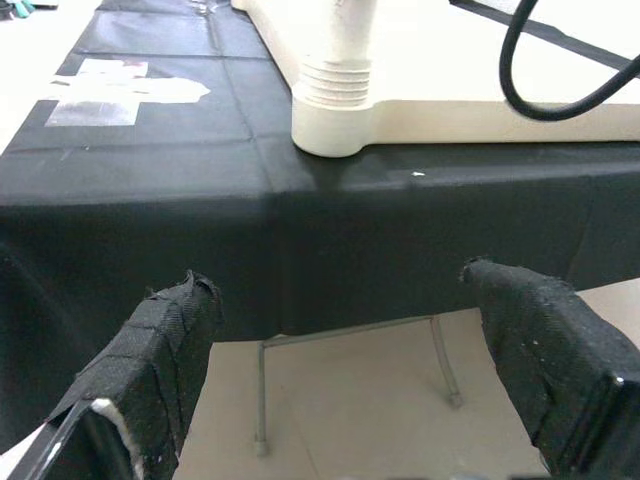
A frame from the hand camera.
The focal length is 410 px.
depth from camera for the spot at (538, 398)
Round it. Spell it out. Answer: eight centimetres
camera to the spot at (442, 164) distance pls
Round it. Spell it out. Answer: thirty centimetres
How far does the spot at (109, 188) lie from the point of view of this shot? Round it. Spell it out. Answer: twenty-three centimetres
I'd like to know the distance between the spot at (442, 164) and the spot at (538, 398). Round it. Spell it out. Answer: twenty-four centimetres
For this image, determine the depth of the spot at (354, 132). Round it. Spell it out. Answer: twenty-eight centimetres
